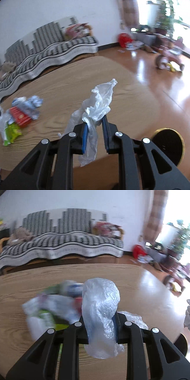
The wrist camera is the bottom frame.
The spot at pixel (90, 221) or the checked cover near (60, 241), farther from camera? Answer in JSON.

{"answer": "spot at pixel (90, 221)"}

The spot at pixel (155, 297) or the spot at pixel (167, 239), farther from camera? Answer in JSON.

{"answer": "spot at pixel (167, 239)"}

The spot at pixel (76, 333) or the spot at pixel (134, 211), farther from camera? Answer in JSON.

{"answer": "spot at pixel (134, 211)"}

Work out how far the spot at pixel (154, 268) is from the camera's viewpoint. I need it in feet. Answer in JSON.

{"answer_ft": 6.0}

